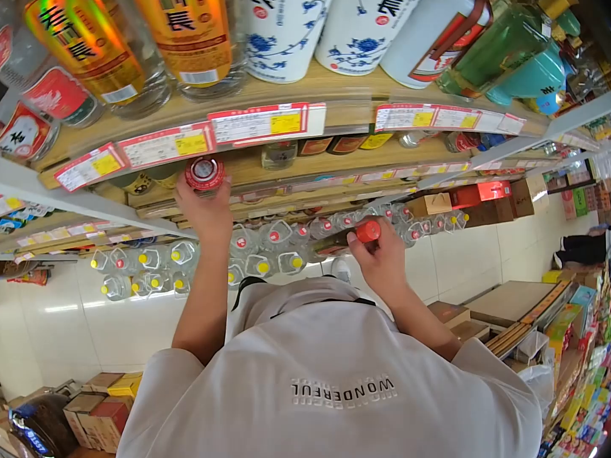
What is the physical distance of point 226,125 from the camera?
0.224 m

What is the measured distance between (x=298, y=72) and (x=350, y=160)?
0.356 metres

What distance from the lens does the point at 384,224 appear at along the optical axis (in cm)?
38.5

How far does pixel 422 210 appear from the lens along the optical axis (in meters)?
1.355

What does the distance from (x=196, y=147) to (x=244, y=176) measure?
11.49 inches

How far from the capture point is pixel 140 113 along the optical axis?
0.652ft

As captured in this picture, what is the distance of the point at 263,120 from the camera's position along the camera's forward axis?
23.0 cm

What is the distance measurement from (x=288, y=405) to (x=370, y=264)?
235 millimetres

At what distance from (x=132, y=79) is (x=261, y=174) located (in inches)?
15.09

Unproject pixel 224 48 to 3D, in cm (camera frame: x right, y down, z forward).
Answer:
(-5.2, -12.9, 14.6)

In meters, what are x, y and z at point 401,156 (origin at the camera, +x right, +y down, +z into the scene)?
(0.240, -0.175, 0.593)

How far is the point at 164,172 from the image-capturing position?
0.393 metres

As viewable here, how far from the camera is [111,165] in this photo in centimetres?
20.9

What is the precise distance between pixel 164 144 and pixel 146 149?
19mm

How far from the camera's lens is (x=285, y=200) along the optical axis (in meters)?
0.823

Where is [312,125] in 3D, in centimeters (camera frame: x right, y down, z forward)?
(1.0, -10.6, 25.5)

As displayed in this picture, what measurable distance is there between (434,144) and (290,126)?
0.529m

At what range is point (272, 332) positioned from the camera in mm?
342
